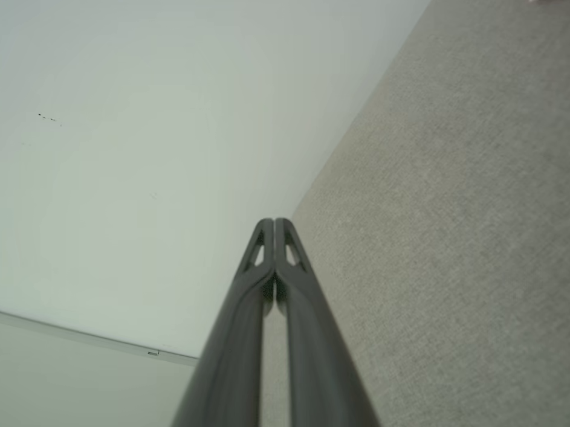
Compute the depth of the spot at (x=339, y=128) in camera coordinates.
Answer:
It's 61.2 cm away.
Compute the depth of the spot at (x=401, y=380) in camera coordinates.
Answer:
It's 18.9 cm away.
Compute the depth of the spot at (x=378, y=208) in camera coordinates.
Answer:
It's 26.8 cm away.
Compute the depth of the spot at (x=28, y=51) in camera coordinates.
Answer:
It's 50.4 cm away.
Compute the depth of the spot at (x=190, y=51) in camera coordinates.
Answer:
It's 52.3 cm away.
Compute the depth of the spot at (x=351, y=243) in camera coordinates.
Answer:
It's 28.5 cm away.
